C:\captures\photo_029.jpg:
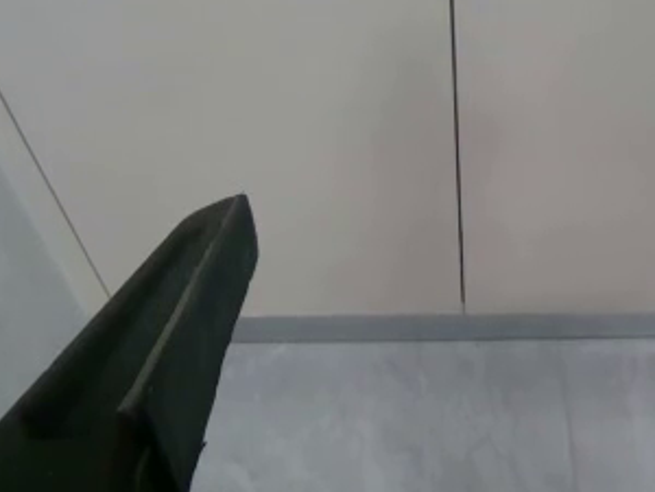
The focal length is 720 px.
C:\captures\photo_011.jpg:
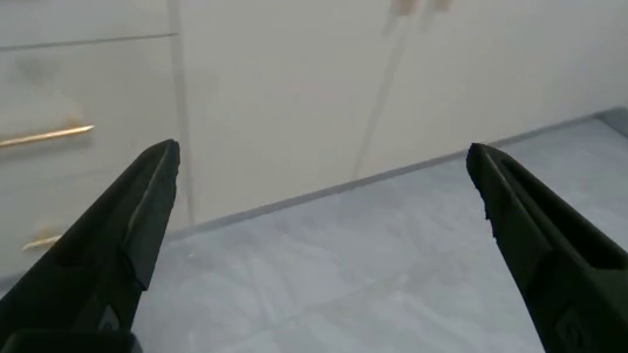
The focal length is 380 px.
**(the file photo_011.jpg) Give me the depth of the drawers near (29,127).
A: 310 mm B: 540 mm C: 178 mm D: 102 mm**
B

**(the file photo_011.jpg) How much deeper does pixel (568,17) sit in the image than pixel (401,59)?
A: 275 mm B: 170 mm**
B

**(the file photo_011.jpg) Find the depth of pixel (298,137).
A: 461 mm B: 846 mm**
B

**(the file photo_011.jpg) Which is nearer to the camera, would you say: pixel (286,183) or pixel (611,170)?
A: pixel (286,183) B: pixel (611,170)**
A

